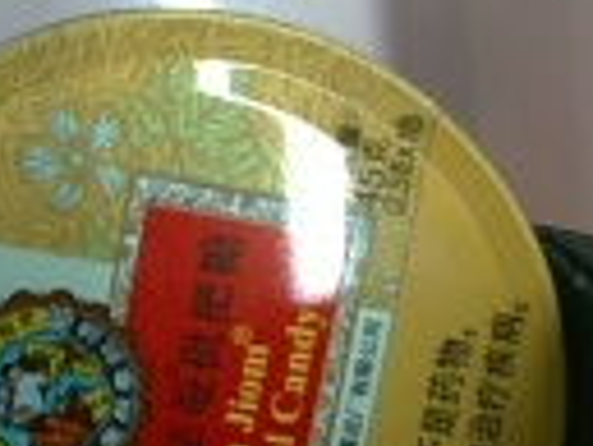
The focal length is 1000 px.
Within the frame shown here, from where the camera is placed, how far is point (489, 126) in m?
0.206

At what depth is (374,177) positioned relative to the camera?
0.278 feet

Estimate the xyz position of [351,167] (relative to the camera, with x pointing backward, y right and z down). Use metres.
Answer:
(-0.084, 0.004, -0.004)

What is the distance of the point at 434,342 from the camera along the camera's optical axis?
8.8cm

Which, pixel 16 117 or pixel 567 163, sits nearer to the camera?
pixel 16 117

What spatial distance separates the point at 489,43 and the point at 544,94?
0.59 inches

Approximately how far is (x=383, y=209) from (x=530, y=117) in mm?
130

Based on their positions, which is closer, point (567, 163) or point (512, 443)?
point (512, 443)

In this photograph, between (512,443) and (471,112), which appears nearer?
(512,443)

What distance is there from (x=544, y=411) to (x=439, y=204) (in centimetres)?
2.1

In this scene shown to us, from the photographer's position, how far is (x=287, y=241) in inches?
3.30

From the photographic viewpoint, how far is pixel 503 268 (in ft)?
0.291

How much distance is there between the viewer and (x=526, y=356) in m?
0.091

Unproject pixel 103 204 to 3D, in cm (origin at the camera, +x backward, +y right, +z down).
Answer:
(-8.0, -1.6, -0.1)

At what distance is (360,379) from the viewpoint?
87 millimetres

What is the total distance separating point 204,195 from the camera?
82 mm

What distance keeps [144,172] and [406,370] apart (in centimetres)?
2.8

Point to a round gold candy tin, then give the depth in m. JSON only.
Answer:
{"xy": [176, 383], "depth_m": 0.083}
